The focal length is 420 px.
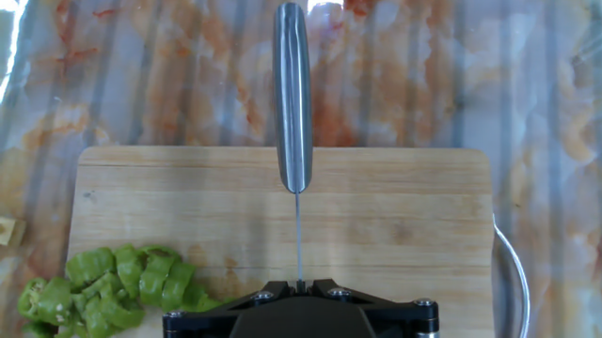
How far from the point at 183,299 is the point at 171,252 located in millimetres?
41

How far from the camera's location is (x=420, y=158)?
34.7 cm

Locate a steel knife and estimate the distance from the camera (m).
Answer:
(293, 94), 0.169 m

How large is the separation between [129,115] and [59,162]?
7.3cm

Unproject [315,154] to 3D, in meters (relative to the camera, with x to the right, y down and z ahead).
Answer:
(0.009, -0.017, 0.350)

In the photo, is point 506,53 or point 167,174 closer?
point 167,174

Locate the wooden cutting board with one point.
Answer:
(395, 216)

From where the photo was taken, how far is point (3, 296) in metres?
0.35

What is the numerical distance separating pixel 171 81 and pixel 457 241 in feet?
0.93

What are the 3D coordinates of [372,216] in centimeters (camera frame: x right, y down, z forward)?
(5.4, 3.3, 33.8)

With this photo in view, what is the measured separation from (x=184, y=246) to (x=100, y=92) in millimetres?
167

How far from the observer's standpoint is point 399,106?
37.5cm

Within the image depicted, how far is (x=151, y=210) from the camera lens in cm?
34.7

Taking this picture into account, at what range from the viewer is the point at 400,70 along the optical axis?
1.250ft

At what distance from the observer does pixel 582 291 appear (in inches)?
13.30

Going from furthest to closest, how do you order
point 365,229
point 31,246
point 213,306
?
point 31,246 > point 365,229 > point 213,306

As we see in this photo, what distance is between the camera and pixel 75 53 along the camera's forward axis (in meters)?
0.40

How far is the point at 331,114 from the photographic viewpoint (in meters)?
0.38

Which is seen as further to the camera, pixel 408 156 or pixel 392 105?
pixel 392 105
